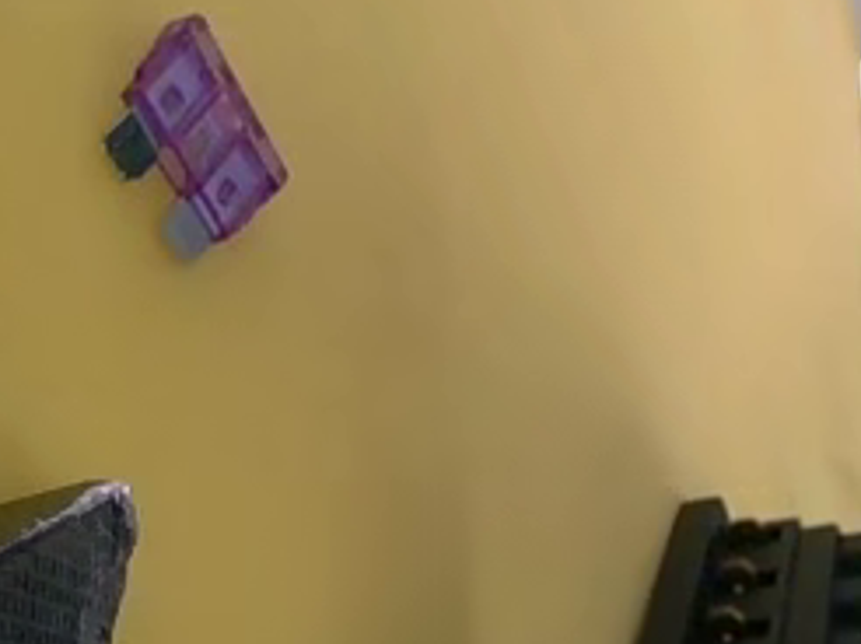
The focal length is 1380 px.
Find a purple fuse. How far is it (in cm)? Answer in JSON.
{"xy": [194, 124], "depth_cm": 12.5}
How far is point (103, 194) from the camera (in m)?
0.114
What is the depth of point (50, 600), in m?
0.084
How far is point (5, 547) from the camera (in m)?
0.078
